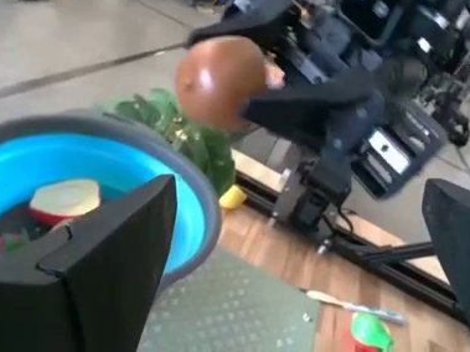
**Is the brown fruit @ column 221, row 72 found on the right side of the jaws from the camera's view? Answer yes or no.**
No

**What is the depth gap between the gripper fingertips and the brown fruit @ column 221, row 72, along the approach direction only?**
Around 9.9 centimetres

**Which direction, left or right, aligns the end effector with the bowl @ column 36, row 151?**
Left

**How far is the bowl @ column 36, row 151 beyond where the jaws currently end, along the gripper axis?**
Around 22.1 centimetres

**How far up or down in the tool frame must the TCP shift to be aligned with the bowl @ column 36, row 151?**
7.8 centimetres down

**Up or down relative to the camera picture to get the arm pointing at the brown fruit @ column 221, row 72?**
Up

